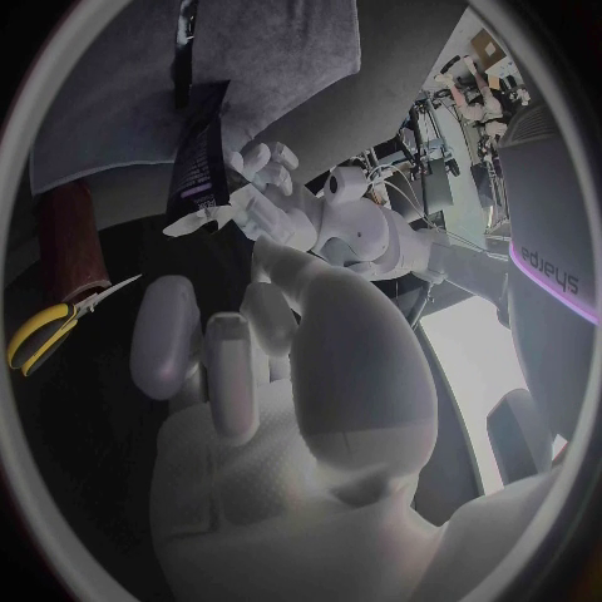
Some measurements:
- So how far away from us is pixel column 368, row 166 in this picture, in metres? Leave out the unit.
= 1.246
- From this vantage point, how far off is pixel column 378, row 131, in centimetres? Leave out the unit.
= 38.5
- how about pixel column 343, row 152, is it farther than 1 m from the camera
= nope
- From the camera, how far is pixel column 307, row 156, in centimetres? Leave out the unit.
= 41.6
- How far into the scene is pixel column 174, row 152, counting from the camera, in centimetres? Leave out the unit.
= 16.5
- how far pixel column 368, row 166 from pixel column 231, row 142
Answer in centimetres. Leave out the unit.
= 147.5
